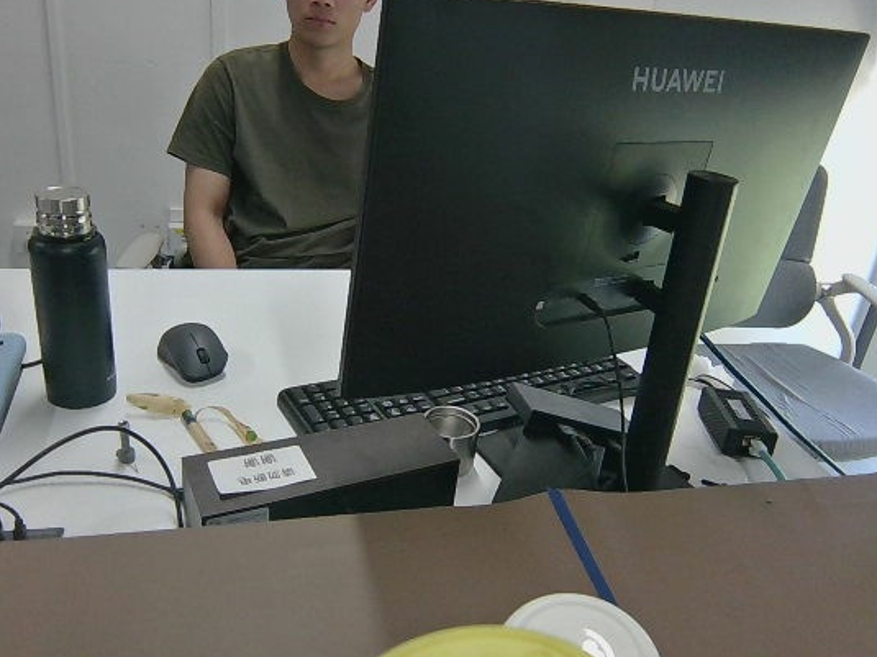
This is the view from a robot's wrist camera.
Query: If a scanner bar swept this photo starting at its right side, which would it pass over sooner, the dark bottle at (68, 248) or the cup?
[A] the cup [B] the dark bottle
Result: A
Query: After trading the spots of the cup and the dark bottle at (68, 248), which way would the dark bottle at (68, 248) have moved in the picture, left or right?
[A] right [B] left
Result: A
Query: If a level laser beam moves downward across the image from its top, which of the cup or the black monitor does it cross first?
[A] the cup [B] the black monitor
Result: B
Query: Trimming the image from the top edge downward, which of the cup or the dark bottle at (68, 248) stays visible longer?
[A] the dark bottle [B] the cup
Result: B
